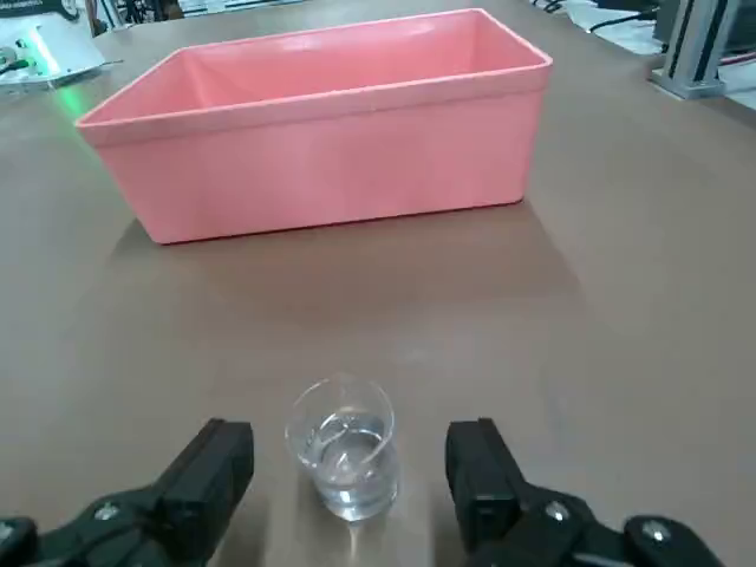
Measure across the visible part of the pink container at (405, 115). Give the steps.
Physical span ≈ 30.0 cm
Edge pixels: (98, 152), (541, 100)
Apparent span = √((541 − 98)² + (152 − 100)²) = 446 px
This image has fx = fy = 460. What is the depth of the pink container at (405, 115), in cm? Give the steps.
Depth = focal length × physical span ÷ apparent span = 460 × 30.0 ÷ 446 = 30.9 cm
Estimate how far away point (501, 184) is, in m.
0.34
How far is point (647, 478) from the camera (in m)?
0.18
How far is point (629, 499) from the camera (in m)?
0.18
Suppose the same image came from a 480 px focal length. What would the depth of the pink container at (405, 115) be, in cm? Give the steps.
Depth = focal length × physical span ÷ apparent span = 480 × 30.0 ÷ 446 = 32.3 cm
